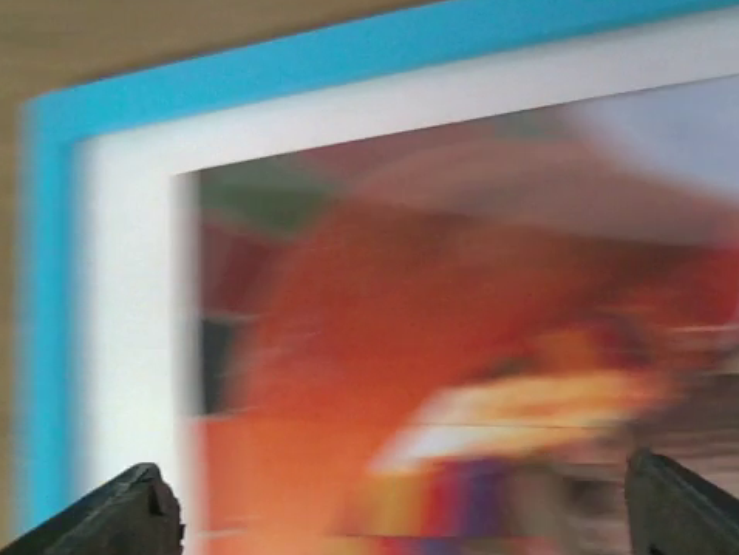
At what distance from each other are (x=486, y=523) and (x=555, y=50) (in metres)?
0.155

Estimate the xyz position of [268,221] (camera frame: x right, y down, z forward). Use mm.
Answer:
(-37, -20, 224)

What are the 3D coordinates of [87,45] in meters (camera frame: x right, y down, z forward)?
(-0.122, -0.100, 0.267)

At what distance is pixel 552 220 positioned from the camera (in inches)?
7.63

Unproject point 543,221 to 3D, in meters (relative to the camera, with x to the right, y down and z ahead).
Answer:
(0.057, -0.018, 0.195)

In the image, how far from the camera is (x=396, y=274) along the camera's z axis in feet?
0.675

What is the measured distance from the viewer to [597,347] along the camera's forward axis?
182 mm

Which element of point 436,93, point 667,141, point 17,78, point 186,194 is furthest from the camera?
point 17,78

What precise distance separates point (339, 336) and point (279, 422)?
3.7 cm

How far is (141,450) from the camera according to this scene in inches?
8.73

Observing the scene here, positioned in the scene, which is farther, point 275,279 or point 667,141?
point 275,279

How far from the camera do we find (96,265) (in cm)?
24.2

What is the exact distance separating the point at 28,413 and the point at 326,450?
12.9 centimetres

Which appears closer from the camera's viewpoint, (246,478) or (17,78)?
(246,478)

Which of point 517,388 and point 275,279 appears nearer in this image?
point 517,388

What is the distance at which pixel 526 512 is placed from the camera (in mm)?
182

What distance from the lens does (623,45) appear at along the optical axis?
193mm

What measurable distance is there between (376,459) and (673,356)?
3.85 inches

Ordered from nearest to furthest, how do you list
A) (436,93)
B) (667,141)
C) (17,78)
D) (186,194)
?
(667,141)
(436,93)
(186,194)
(17,78)

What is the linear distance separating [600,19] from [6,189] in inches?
9.75

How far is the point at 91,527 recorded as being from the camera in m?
0.076

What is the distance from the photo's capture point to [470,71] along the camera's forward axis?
207 millimetres

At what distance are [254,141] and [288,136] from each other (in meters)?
0.014
